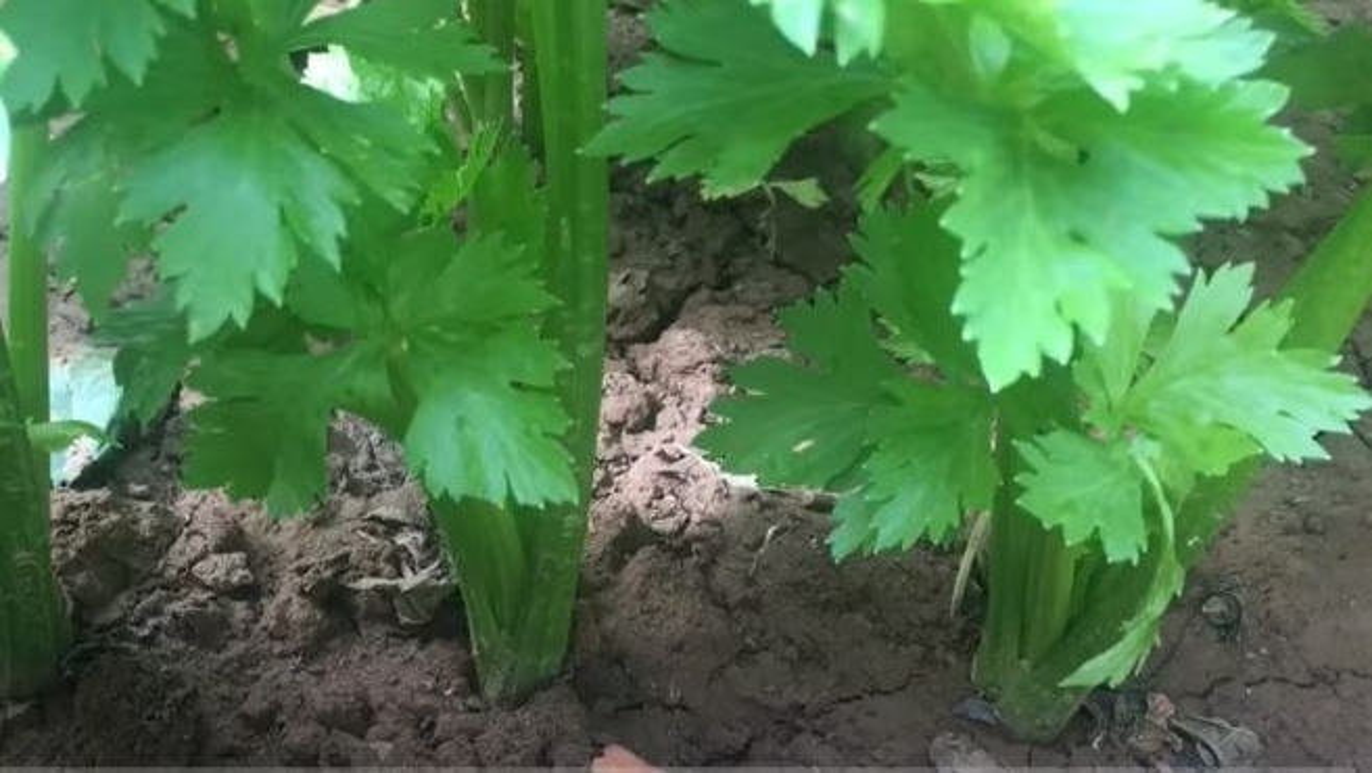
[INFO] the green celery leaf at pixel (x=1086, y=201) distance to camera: 79.3 centimeters
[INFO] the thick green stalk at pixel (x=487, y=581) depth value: 98.0 centimeters
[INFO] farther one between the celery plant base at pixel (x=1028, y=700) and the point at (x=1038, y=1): The celery plant base at pixel (x=1028, y=700)
